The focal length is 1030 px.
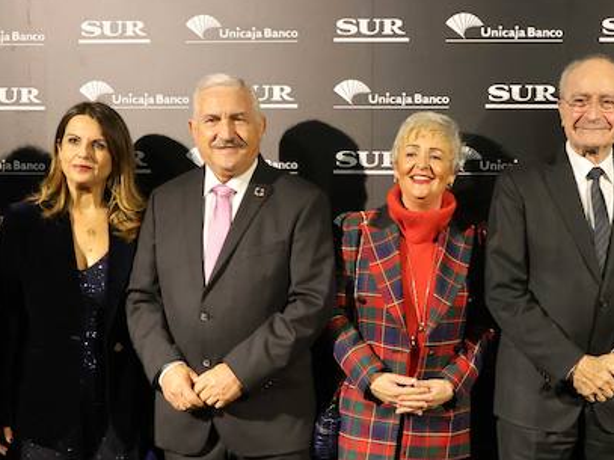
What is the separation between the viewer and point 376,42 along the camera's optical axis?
3.87m

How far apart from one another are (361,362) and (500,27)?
1.38m

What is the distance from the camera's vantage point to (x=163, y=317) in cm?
342

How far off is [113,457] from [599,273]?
5.57ft

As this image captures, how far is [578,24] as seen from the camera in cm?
365

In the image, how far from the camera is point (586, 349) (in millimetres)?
3025

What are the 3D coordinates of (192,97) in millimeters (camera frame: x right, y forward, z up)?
(-397, 4061, 487)

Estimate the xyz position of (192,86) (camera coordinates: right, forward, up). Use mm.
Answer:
(-396, 4055, 526)

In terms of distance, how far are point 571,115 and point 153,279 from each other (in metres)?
1.41

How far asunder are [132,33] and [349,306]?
147 centimetres

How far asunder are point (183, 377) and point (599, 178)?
4.66 ft

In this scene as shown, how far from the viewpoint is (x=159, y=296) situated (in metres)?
3.44

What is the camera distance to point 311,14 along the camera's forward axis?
394cm

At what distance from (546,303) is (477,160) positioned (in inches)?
32.8

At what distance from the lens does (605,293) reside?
3.01 m

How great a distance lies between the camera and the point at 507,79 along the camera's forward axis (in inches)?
147

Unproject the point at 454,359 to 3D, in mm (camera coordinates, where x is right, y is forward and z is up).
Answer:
(464, 3186, -405)

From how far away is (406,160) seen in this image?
3152 millimetres
